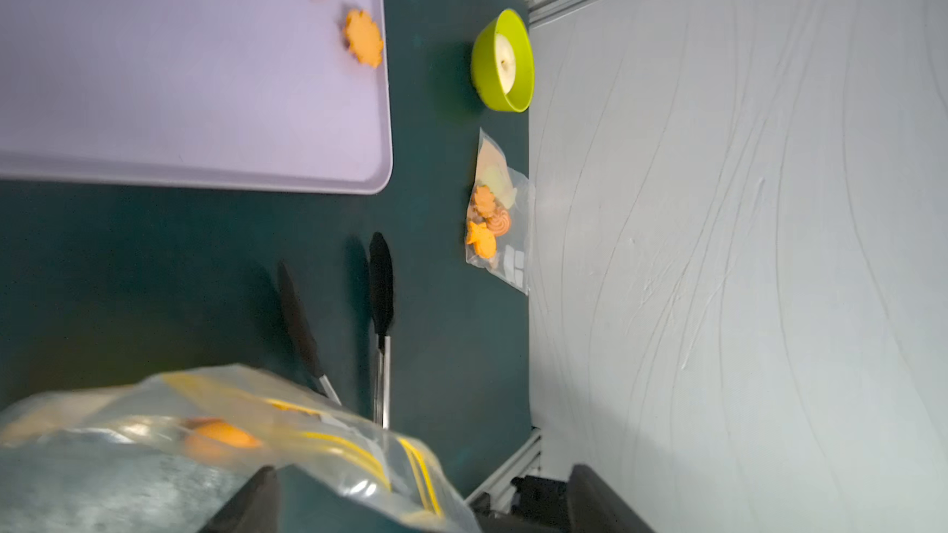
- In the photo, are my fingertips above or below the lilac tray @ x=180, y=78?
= below
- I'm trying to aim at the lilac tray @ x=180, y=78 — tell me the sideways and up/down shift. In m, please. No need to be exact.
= left by 0.15 / up by 0.09
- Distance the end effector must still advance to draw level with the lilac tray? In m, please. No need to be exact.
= 0.20
